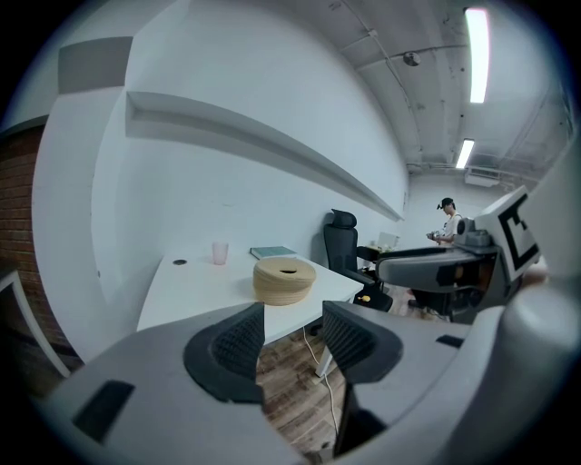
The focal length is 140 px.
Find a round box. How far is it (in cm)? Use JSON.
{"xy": [283, 279], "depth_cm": 37.7}
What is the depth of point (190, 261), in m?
0.56
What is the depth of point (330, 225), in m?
1.15
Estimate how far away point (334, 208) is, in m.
1.31
